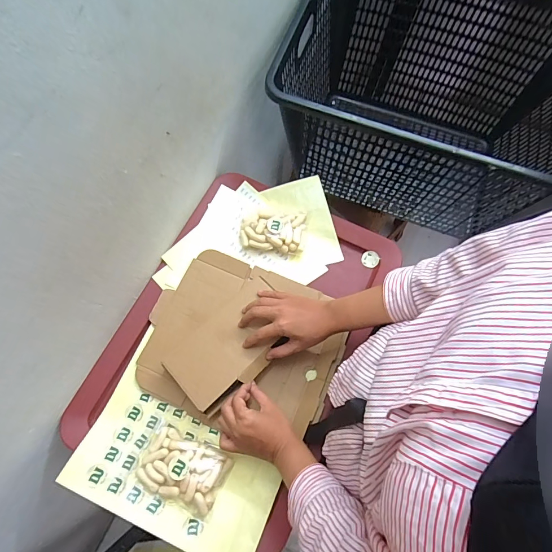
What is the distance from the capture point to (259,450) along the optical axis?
45.6cm

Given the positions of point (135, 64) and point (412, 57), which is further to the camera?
point (412, 57)

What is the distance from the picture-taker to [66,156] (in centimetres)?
32.5

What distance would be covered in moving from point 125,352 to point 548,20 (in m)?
1.000

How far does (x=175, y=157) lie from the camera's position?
501 mm

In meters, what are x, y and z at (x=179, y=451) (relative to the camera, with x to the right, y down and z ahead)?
(-0.137, 0.249, 0.492)

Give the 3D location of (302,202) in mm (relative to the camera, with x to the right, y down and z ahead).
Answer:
(48, -134, 633)

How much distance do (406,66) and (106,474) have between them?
1034 mm

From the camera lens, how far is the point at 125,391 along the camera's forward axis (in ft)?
1.787

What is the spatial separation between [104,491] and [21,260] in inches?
13.57

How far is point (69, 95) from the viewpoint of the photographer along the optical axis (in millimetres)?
300

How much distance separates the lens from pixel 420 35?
2.564 feet

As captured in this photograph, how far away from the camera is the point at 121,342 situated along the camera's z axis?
0.555 m

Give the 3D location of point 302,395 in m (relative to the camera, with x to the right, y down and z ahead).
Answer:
(0.041, 0.185, 0.536)

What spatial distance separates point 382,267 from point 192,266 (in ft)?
1.093

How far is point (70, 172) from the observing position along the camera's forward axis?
33.7 centimetres

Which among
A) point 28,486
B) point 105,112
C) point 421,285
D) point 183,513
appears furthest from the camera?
point 28,486

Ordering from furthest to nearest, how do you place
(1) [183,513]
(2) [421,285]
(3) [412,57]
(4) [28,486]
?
(3) [412,57], (4) [28,486], (1) [183,513], (2) [421,285]

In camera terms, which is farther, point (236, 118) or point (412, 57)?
point (412, 57)

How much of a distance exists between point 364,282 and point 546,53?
25.13 inches

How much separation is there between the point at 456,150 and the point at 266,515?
59.5 cm

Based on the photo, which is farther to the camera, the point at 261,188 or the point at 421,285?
the point at 261,188

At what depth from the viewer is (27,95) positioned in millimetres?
265
